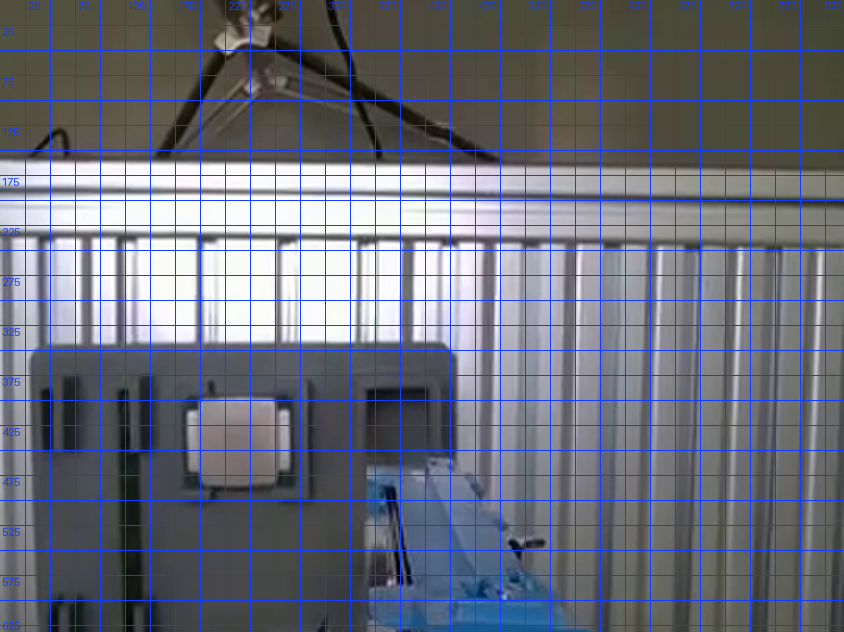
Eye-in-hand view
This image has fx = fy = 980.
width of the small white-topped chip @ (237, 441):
0.050m
